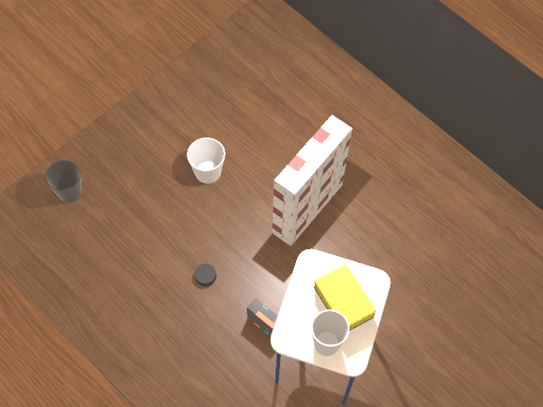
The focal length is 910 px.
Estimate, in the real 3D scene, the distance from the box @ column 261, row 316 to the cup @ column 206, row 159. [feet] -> 1.4 feet or so.
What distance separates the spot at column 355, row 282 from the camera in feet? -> The camera is 5.6 feet from the spot at column 355, row 282.
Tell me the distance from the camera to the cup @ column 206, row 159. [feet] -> The cup @ column 206, row 159 sits about 7.2 feet away.
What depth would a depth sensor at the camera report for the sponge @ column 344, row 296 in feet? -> Approximately 5.6 feet.
